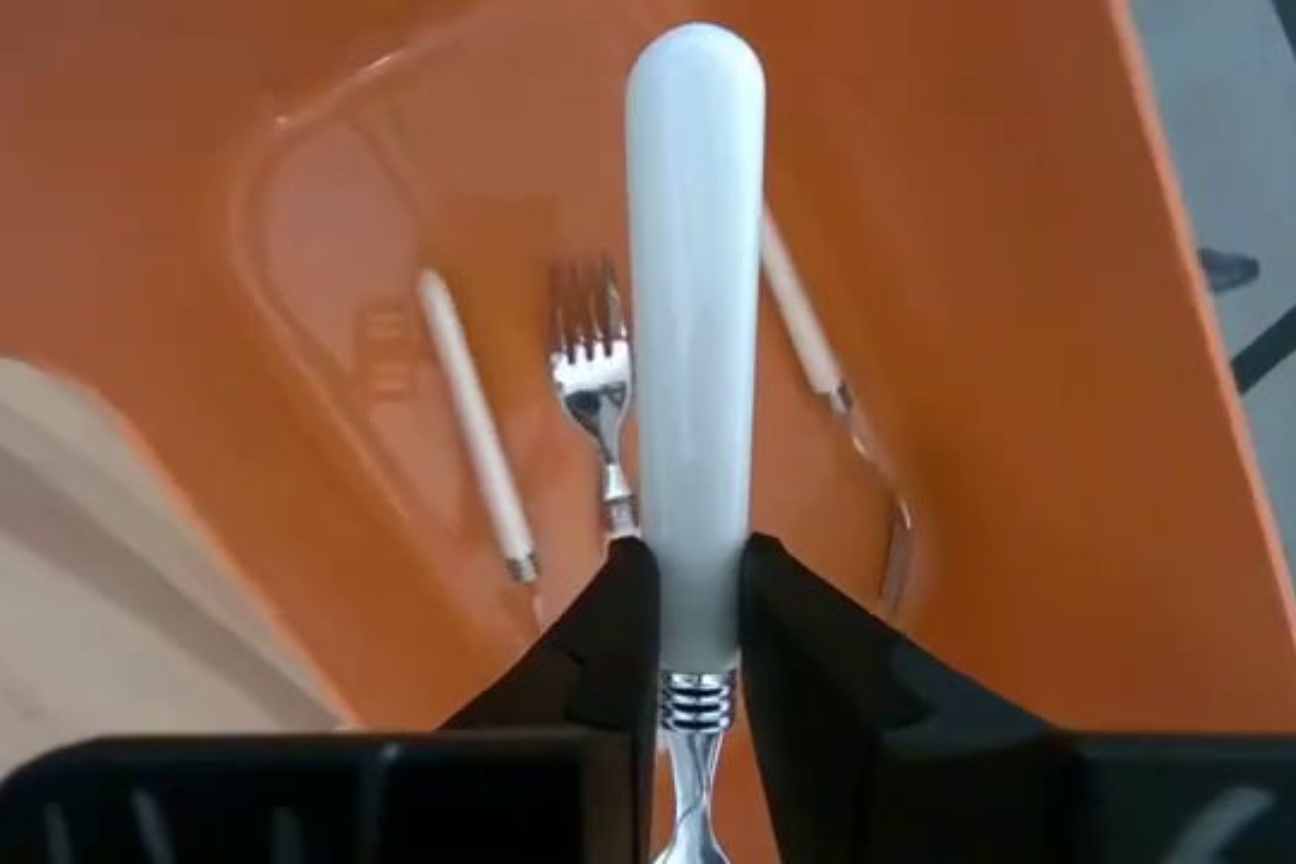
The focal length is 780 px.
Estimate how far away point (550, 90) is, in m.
0.217
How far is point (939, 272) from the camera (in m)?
0.195
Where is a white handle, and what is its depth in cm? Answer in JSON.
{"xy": [694, 82], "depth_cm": 7.6}
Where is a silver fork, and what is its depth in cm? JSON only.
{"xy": [594, 351], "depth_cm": 23.4}
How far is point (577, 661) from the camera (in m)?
0.070
